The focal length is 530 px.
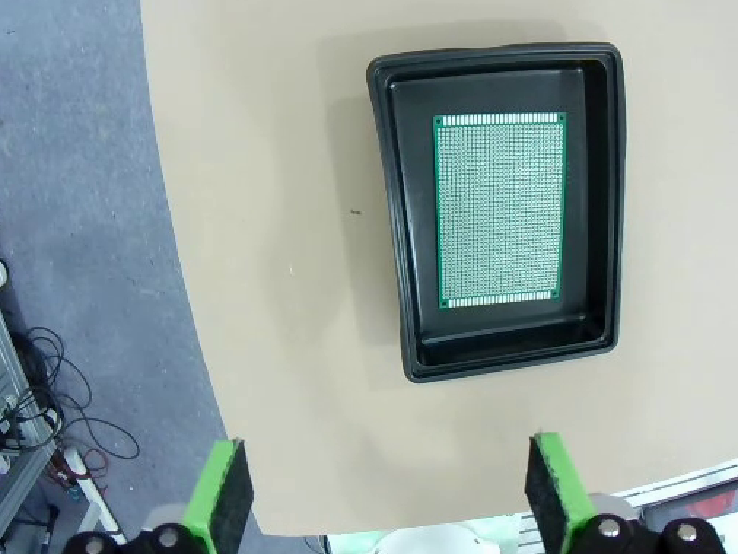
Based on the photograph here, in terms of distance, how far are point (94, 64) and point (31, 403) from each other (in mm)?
939

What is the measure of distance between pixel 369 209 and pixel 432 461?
0.202 meters

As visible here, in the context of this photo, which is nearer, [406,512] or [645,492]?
[406,512]

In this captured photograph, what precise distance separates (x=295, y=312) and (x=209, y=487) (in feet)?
0.718

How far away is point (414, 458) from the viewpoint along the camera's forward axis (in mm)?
382

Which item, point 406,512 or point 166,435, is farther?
point 166,435

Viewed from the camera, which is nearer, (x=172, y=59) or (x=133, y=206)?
(x=172, y=59)

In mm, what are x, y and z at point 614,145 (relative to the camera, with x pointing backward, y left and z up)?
(-264, -136, 74)

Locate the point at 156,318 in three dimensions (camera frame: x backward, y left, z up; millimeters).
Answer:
(-1315, 562, -108)

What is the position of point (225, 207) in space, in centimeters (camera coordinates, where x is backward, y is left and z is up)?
(-30.5, 8.6, 4.1)

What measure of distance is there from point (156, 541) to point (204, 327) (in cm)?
25.2

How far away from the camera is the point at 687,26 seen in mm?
262

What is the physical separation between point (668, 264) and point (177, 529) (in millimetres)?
343

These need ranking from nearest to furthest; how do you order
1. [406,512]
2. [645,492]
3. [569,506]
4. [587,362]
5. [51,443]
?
[569,506] → [587,362] → [406,512] → [645,492] → [51,443]

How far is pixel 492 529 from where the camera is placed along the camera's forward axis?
59.2cm

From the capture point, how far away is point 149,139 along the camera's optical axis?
1134 mm

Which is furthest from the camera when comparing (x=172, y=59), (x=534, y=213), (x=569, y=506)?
(x=534, y=213)

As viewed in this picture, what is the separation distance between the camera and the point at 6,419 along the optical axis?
119.2cm

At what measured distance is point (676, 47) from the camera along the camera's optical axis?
10.53 inches

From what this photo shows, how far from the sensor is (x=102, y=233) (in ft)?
4.001

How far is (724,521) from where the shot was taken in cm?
57.1

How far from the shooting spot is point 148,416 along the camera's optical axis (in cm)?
143.8

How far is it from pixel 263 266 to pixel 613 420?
0.954 ft
